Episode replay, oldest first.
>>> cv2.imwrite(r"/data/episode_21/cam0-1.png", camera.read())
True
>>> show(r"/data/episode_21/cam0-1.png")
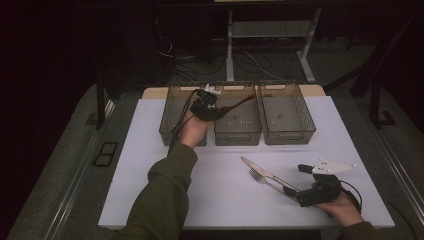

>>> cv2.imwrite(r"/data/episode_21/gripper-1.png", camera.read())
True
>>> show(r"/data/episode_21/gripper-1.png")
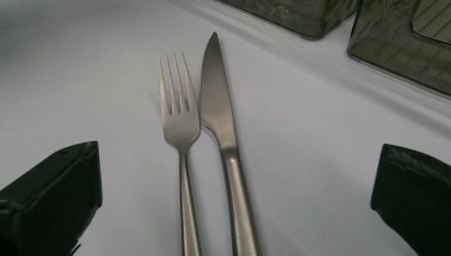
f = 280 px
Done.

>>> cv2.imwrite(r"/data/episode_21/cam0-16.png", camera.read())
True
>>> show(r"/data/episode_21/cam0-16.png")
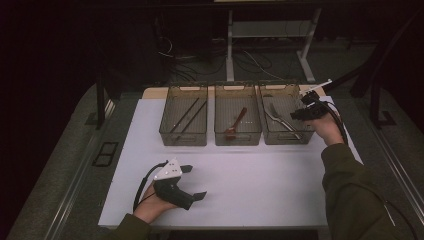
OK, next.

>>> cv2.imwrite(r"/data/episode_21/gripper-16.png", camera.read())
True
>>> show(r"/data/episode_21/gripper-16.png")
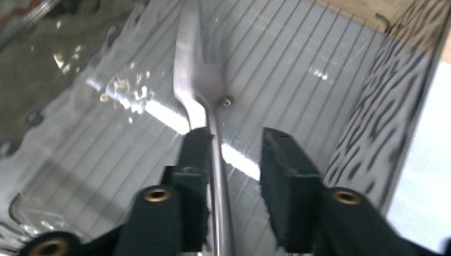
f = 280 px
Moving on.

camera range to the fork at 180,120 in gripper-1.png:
181 millimeters
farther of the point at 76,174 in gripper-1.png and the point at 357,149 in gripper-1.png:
The point at 357,149 in gripper-1.png
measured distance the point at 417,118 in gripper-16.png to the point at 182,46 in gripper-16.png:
144 millimeters
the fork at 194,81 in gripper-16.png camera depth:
188 millimeters
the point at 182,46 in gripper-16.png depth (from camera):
198 millimeters
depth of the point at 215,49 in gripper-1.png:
221 millimeters
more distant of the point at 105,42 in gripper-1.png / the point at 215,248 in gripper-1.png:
The point at 105,42 in gripper-1.png
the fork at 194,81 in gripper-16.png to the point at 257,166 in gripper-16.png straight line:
69 millimeters
